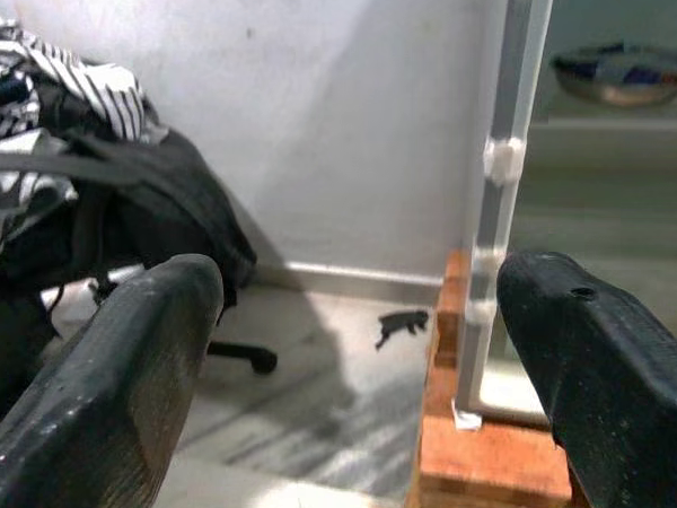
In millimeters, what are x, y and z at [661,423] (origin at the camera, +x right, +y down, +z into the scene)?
(40, 21, 57)

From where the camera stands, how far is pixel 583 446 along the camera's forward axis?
0.072 metres

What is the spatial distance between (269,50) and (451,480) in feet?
2.637

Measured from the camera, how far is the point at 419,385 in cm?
100.1

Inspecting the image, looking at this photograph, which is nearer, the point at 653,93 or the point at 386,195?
the point at 653,93

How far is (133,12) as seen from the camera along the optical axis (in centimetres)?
87.9

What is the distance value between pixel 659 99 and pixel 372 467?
744 mm

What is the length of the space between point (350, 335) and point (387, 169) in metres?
0.414

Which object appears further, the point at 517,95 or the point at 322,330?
the point at 322,330

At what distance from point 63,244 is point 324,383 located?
23.74 inches

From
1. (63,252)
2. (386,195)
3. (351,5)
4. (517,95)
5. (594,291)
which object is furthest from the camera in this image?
(386,195)

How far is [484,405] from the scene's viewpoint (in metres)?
0.696

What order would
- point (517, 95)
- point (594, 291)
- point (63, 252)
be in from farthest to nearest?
1. point (63, 252)
2. point (517, 95)
3. point (594, 291)

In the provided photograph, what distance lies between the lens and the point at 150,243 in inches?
25.71

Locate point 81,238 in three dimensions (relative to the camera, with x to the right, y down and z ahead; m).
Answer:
(-0.352, -0.021, 0.625)

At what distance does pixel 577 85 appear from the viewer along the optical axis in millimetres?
516

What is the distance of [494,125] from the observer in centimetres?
41.9

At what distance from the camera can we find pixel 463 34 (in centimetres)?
78.4

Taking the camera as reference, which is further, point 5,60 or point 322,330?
point 322,330

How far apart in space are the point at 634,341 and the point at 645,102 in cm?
54.1

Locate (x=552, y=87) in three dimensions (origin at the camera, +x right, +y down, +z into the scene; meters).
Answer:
(0.251, -0.196, 0.536)

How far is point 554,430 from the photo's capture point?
0.081 metres
